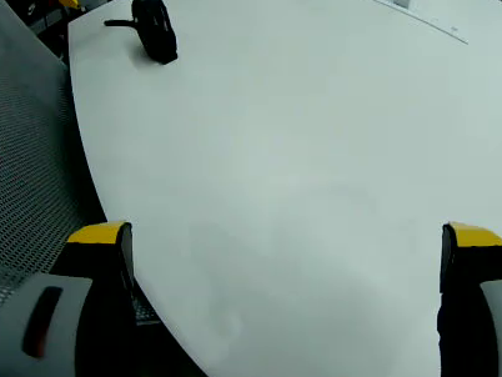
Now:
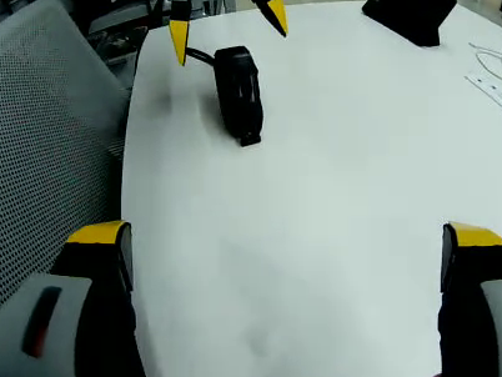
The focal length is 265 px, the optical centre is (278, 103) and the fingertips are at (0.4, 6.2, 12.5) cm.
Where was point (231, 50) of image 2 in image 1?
out of view
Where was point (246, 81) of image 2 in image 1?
[158, 13]
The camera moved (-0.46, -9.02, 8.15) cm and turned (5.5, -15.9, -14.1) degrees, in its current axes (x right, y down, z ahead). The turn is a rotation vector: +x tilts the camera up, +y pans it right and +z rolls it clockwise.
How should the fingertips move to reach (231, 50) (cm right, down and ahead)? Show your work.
In image 1: out of view, so can't triangulate
Depth by eye ~ 29.7 cm
Right of the camera = (x - centre x) * depth / focal length = (231 - 278) * 29.7 / 265 = -5.3 cm
Down from the camera = (y - centre y) * depth / focal length = (50 - 103) * 29.7 / 265 = -5.9 cm
Offset = (right, down, depth) - fingertips = (-5.3, -5.9, 29.7) - (0.4, 6.2, 12.5) = (-5.7, -12.1, 17.2) cm
If I closed now, would that point be between the fingertips? no
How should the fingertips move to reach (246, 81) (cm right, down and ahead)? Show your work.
In image 1: (158, 13)
Lens distortion: too large to triangulate
Depth by eye ~ 27.6 cm
Right of the camera = (x - centre x) * depth / focal length = (246 - 278) * 27.6 / 265 = -3.3 cm
Down from the camera = (y - centre y) * depth / focal length = (81 - 103) * 27.6 / 265 = -2.3 cm
Offset = (right, down, depth) - fingertips = (-3.3, -2.3, 27.6) - (0.4, 6.2, 12.5) = (-3.7, -8.5, 15.1) cm
If I closed now, would that point be between the fingertips? no
